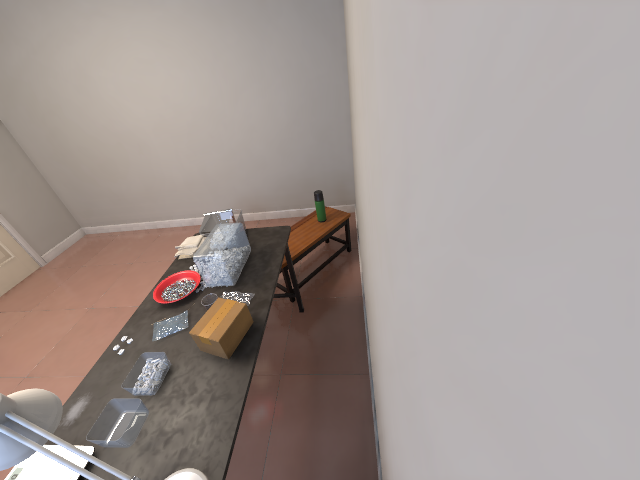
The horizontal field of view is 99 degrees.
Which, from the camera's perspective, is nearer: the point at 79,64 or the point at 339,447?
the point at 339,447

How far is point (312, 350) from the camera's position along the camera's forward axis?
1763 mm

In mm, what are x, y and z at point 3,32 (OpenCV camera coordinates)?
(-2695, -1767, 2326)

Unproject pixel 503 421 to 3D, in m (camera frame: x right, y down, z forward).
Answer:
(0.063, 0.062, 0.094)

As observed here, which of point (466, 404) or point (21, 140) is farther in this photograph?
point (21, 140)

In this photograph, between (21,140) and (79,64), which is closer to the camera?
(79,64)

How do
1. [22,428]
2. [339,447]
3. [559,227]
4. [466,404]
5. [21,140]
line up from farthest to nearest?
1. [21,140]
2. [339,447]
3. [22,428]
4. [466,404]
5. [559,227]

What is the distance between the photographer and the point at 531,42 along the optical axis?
0.219 ft

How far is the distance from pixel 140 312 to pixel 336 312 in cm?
121.6

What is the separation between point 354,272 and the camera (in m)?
2.31

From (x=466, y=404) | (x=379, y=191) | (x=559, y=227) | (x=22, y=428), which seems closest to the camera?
(x=559, y=227)

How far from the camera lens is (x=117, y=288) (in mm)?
2548

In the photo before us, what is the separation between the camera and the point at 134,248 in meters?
3.10

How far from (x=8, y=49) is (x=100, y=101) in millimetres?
761

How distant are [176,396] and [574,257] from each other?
1.10 metres

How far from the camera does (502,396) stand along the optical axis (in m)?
0.09

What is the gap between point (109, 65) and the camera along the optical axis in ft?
7.95

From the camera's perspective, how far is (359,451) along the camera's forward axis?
129.7 centimetres

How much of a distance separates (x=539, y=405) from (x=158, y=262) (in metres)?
3.24

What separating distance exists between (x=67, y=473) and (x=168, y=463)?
0.888ft

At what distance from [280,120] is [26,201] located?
113.67 inches

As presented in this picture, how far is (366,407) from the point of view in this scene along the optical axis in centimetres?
144.9

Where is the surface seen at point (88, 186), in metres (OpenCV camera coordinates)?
(-2.669, -0.617, 3.150)
